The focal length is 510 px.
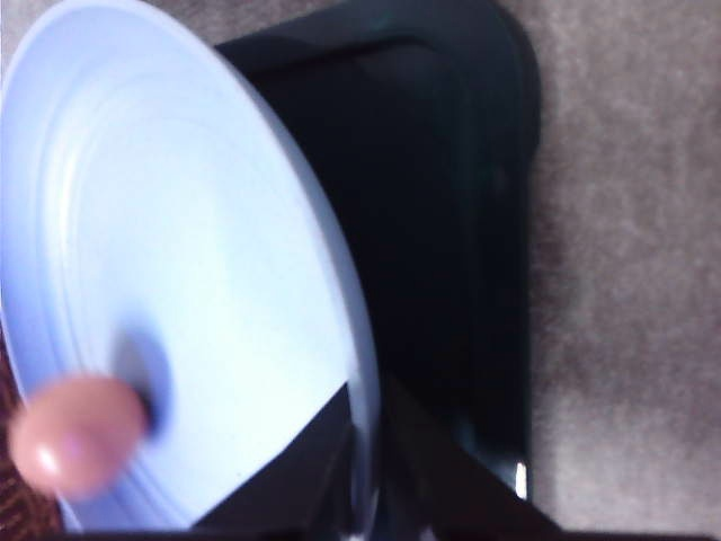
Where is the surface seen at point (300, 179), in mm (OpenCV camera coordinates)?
(-13, -16, 91)

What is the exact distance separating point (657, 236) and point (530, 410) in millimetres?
46

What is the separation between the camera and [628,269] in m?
0.097

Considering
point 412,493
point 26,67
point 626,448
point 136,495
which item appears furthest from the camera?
point 136,495

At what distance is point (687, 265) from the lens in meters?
0.091

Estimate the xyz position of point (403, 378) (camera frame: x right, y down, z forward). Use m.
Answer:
(0.008, 0.027, 0.128)

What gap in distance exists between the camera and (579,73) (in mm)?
95

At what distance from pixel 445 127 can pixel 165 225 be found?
10.5cm

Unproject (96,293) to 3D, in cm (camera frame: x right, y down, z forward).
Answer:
(-11.0, 1.0, 20.5)

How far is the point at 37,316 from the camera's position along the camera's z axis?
0.713ft

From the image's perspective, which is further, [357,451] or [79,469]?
[79,469]

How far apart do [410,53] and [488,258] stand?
0.153ft

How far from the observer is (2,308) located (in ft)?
0.696

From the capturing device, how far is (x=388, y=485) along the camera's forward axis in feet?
0.333

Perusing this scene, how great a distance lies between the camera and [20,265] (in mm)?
210

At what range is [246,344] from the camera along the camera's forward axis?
157 mm

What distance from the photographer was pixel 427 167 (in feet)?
0.370

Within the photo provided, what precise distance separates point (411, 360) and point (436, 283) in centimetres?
2.1

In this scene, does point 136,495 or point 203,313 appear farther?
point 136,495

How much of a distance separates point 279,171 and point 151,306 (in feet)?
0.378

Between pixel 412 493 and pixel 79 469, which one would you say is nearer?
pixel 412 493

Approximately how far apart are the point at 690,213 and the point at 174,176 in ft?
0.447

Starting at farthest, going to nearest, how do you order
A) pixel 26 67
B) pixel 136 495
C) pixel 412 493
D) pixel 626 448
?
pixel 136 495 → pixel 26 67 → pixel 626 448 → pixel 412 493
